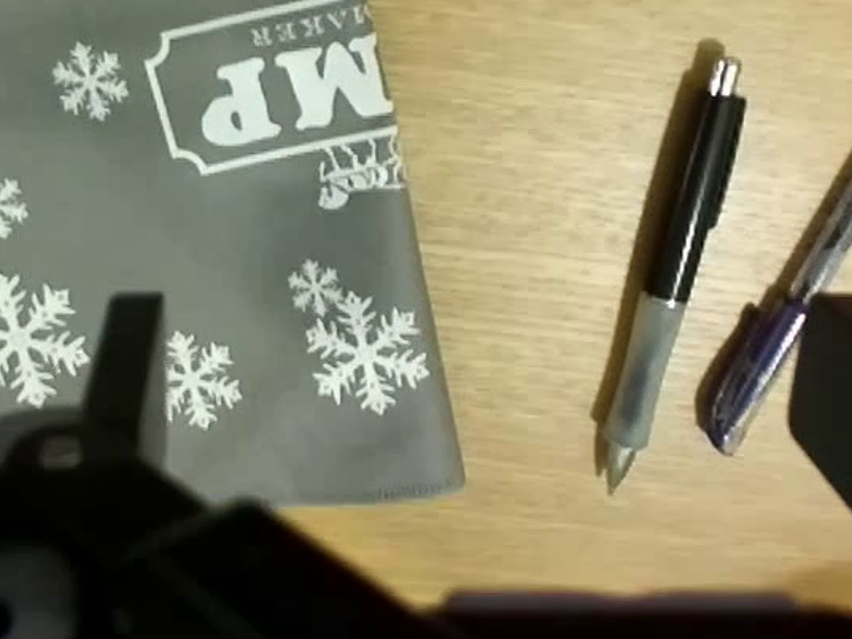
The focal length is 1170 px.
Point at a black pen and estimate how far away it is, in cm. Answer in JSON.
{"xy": [711, 156], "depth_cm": 33.7}
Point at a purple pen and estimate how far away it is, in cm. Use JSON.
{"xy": [738, 390], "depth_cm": 36.6}
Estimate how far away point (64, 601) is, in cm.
11.4
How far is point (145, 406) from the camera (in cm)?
12.9
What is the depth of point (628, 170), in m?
0.351
